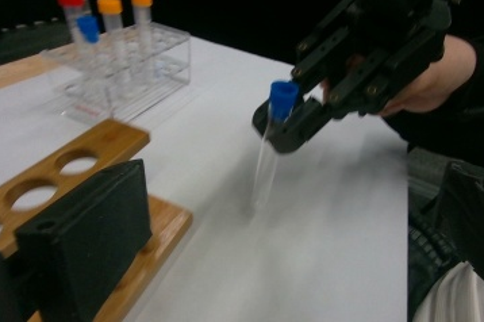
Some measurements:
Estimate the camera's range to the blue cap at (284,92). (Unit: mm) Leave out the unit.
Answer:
183
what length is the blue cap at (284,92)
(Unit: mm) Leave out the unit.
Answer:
23
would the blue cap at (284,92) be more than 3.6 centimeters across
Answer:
no
